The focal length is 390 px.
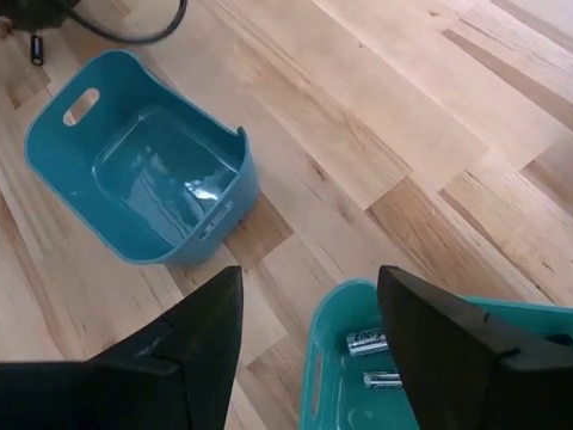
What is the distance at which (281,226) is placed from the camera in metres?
0.268

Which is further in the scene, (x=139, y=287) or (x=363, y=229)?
(x=139, y=287)

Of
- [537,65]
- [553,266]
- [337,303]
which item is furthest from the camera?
[537,65]

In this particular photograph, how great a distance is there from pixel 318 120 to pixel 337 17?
96 millimetres

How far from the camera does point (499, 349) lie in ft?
0.200

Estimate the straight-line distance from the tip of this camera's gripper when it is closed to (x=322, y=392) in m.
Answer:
0.114

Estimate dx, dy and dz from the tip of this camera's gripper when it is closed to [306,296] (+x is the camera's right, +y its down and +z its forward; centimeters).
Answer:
(0.4, 3.4, 14.0)

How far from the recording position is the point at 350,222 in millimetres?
259

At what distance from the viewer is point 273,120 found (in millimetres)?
297

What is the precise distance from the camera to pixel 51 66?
1.207 ft

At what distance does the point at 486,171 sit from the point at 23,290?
1.141 ft

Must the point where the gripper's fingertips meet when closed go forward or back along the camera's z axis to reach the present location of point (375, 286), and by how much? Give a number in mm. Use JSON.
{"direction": "forward", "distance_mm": 83}

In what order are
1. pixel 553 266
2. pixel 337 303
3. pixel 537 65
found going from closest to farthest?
pixel 337 303
pixel 553 266
pixel 537 65

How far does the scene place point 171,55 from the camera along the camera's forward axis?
1.114ft

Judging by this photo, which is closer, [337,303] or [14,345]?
[337,303]

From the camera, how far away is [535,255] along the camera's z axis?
0.230 m

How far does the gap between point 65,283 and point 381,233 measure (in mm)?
236

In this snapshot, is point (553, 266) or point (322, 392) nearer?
point (322, 392)

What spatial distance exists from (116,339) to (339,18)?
0.299 meters

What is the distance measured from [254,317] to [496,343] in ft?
0.663

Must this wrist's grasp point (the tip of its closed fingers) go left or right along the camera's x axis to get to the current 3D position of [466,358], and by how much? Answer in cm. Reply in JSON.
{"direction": "right", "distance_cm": 2.1}

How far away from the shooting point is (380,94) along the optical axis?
28.4 centimetres

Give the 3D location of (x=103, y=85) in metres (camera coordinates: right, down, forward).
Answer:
(-0.137, -0.097, 0.285)

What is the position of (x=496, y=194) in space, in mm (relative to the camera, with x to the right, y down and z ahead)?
(132, -13, 245)

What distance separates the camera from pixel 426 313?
7.8cm

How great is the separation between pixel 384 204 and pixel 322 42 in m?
0.146

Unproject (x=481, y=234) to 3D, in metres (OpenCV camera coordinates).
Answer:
(0.120, 0.012, 0.239)
